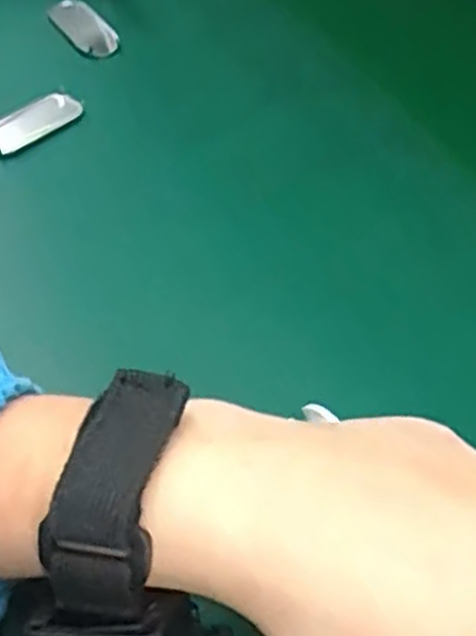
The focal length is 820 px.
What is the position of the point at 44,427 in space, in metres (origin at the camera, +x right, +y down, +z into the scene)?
(-0.051, 0.029, 0.216)

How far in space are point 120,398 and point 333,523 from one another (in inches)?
2.40

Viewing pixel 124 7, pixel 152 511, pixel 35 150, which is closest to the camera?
pixel 152 511

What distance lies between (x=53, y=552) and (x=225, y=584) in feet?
0.139

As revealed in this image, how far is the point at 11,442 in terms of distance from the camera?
0.210m

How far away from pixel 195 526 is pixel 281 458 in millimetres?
29

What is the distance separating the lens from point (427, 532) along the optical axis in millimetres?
200

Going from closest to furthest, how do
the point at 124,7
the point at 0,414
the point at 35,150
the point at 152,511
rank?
the point at 152,511, the point at 0,414, the point at 35,150, the point at 124,7

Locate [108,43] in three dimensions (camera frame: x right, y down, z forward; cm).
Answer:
(-7.4, -15.6, 47.1)

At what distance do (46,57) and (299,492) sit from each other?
1.117 ft

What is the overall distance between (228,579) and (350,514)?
33 millimetres

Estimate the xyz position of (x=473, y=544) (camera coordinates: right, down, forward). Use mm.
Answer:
(57, 55, 201)

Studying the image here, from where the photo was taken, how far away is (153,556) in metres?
0.192

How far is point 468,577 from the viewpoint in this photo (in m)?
0.196

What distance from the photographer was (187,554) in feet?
0.626

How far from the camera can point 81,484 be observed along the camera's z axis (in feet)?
0.629

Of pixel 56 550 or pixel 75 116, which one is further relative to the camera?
pixel 75 116

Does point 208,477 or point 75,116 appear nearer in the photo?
point 208,477

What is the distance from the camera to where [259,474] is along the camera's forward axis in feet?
0.648

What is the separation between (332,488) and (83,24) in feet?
1.214

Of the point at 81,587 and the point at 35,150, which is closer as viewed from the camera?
the point at 81,587

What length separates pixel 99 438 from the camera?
0.199m

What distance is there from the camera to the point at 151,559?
192 mm
